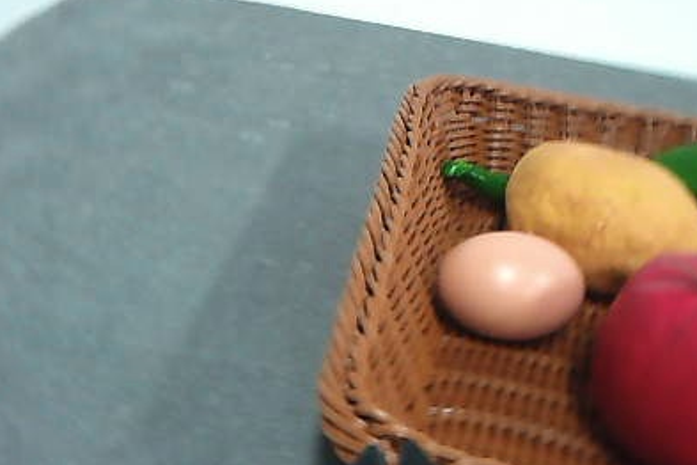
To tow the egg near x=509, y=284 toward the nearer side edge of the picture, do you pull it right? yes
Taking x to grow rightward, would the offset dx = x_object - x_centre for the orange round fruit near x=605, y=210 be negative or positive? positive
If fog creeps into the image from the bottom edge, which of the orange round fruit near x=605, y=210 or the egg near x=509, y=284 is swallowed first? the egg
